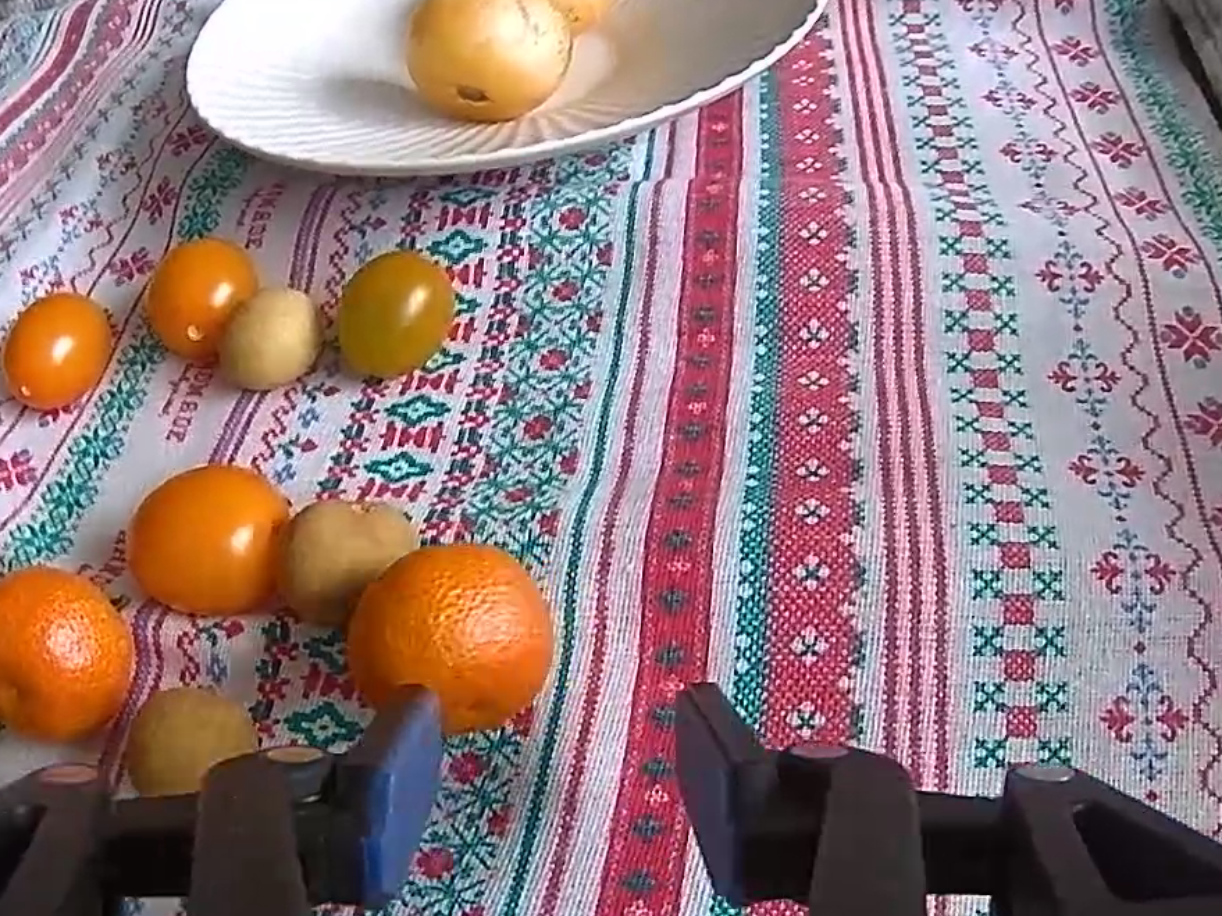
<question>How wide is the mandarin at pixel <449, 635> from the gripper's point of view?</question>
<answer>Roughly 0.037 m.</answer>
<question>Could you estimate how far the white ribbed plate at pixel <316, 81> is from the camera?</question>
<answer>Roughly 0.322 m.</answer>
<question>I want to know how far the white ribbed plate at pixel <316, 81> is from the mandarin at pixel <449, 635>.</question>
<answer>Roughly 0.224 m.</answer>
